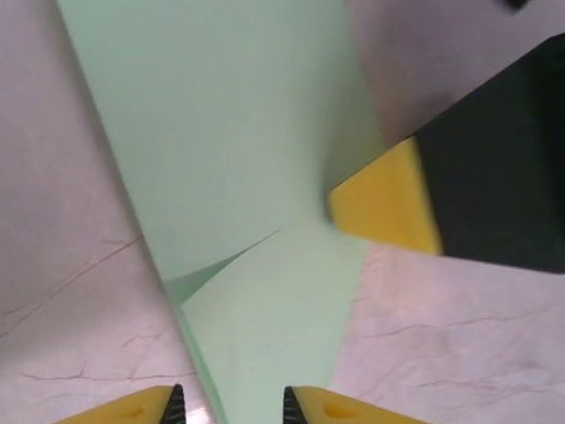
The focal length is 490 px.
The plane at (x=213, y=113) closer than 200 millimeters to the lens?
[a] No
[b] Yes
[b]
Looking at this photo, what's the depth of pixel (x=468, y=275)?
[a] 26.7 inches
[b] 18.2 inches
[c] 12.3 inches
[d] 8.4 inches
[d]
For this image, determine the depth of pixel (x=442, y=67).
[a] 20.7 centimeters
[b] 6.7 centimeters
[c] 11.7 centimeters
[a]
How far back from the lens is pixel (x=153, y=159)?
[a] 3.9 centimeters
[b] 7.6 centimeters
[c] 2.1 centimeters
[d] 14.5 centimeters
[d]
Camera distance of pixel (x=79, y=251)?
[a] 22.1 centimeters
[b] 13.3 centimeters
[b]
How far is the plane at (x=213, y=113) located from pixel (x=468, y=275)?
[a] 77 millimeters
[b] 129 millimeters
[b]
